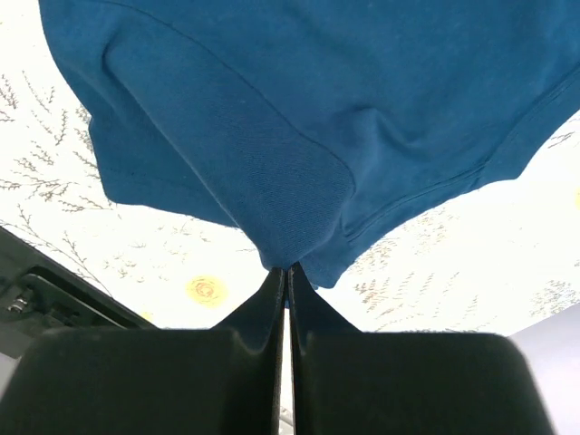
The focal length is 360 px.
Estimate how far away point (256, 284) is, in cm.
29.1
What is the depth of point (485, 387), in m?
0.030
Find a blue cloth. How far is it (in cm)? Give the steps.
Pixel: (309, 124)
Opposite edges: (93, 143), (541, 143)
Span in pixels = 541 − 93 = 448 px
Physical span ≈ 28.3 cm
Depth = focal length × physical span / span in pixels = 360 × 28.3 / 448 = 22.7 cm
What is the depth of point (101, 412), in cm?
2.9
